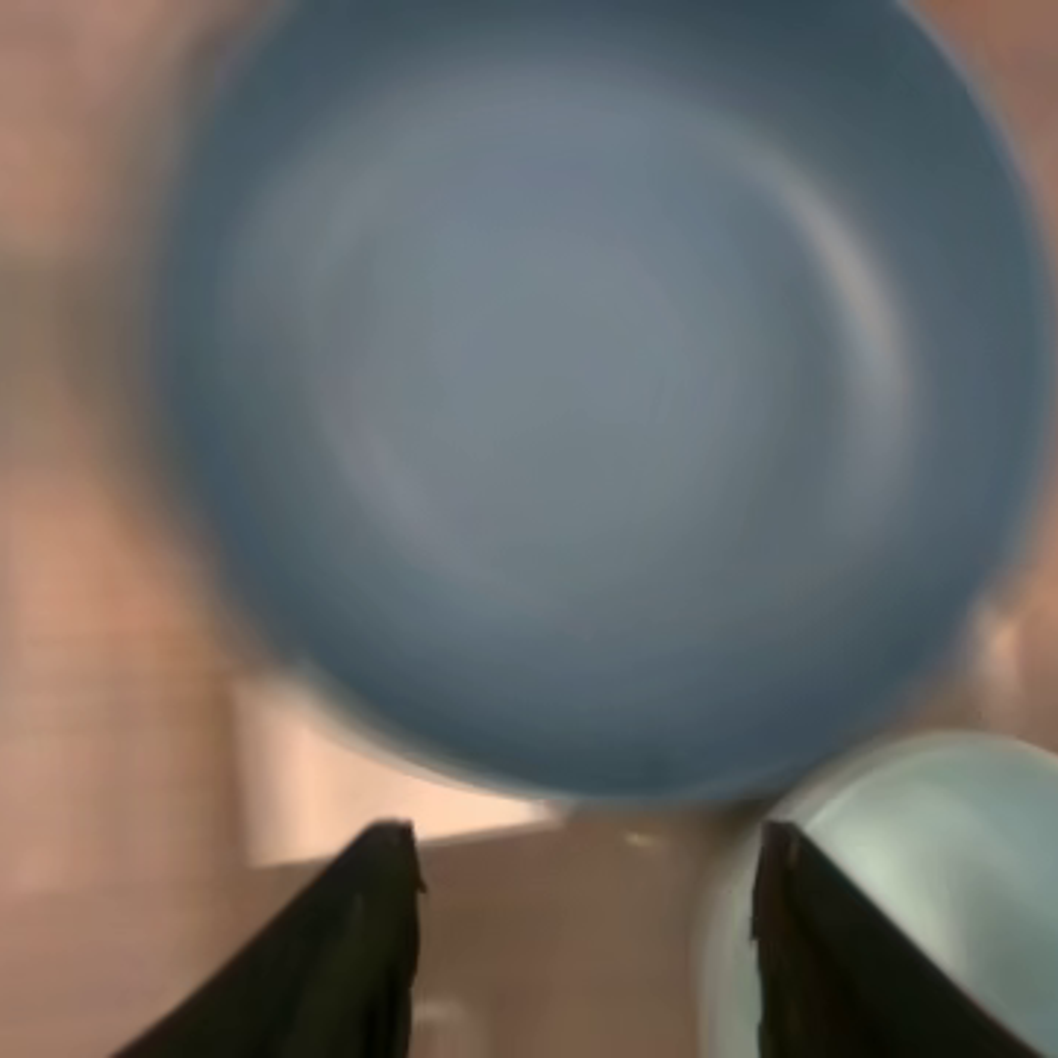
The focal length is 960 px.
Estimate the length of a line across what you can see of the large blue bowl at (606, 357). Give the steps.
True size: about 19.8 cm
Opposite edges: (157, 399), (1053, 399)
Apparent size = 1053 - 157 = 896 px
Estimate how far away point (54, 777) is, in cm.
23.3
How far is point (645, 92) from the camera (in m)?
0.240
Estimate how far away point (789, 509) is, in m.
0.247
